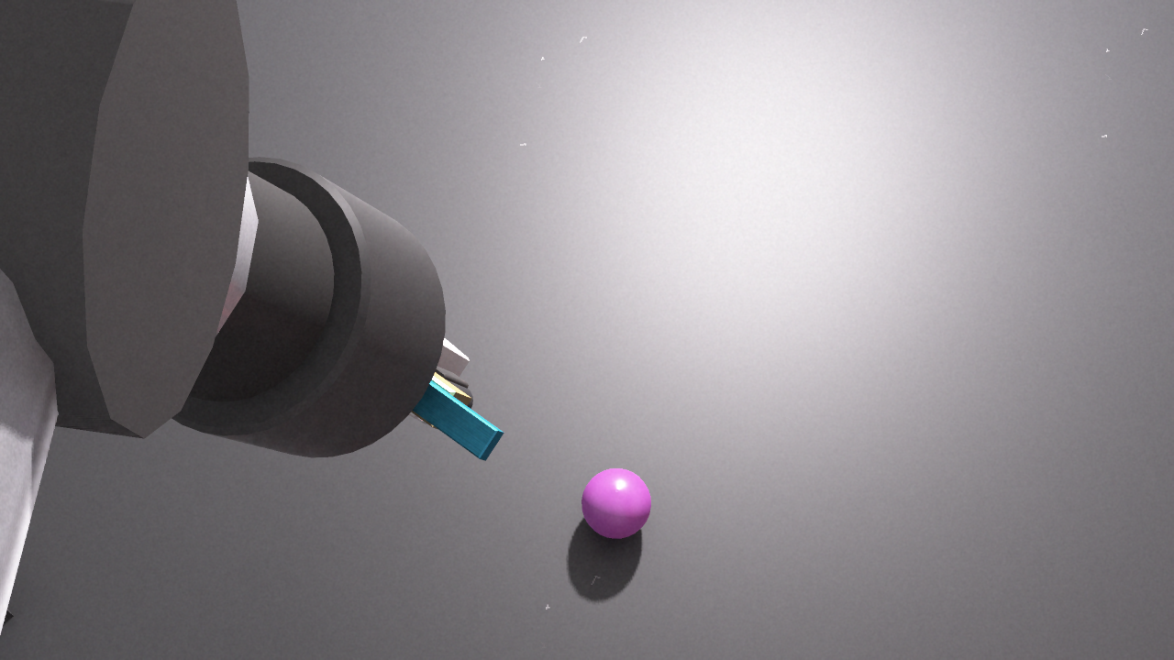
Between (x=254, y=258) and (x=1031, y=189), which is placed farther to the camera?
(x=1031, y=189)

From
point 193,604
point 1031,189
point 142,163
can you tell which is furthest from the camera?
point 1031,189

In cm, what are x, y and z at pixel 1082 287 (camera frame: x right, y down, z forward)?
(22.0, -1.9, 73.3)

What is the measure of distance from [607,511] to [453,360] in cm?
13.2

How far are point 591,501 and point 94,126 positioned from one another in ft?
1.30

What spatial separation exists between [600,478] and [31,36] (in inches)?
15.77

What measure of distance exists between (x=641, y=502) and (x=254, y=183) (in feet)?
0.93

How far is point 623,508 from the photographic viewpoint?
2.153 feet

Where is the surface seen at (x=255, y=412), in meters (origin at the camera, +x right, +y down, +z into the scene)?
(-0.090, 0.022, 0.449)

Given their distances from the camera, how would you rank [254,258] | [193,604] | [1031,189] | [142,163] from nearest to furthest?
[142,163] < [254,258] < [193,604] < [1031,189]

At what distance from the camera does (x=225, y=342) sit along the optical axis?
1.342 ft

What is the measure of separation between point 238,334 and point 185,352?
55 mm

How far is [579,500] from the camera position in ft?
2.25

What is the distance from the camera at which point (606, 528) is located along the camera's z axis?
66.0 centimetres

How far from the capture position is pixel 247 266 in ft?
1.28

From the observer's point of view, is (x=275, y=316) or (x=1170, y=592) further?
(x=1170, y=592)

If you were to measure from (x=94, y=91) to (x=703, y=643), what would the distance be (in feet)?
1.40

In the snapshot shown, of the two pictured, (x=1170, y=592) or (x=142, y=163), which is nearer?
(x=142, y=163)

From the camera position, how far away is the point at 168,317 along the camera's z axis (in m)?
0.34

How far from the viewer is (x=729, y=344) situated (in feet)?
2.36

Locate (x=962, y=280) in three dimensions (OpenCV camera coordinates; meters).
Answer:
(0.167, -0.022, 0.734)

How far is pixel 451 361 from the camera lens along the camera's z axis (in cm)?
55.2

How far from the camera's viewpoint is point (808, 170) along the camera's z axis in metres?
0.76
